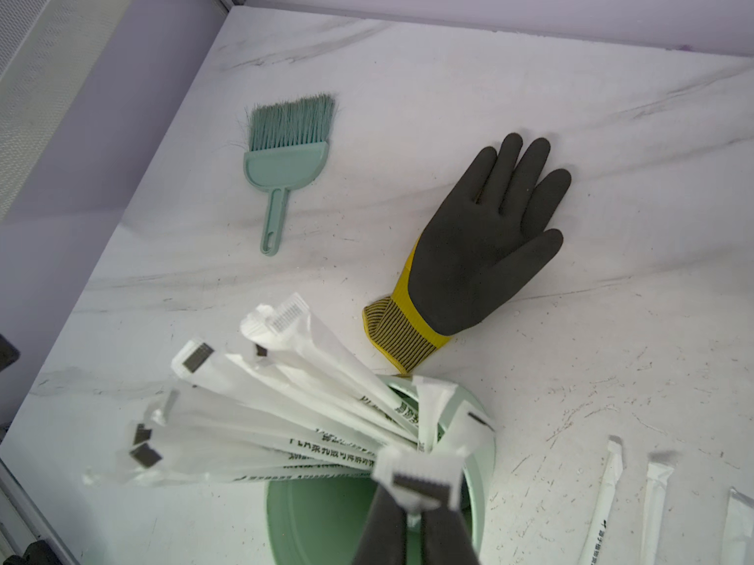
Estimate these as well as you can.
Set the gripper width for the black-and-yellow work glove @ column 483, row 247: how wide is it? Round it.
10 centimeters
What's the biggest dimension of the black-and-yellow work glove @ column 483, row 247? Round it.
22 centimeters
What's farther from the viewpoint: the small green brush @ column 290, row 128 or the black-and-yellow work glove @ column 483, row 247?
the small green brush
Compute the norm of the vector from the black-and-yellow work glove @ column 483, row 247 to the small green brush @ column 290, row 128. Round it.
29 centimeters
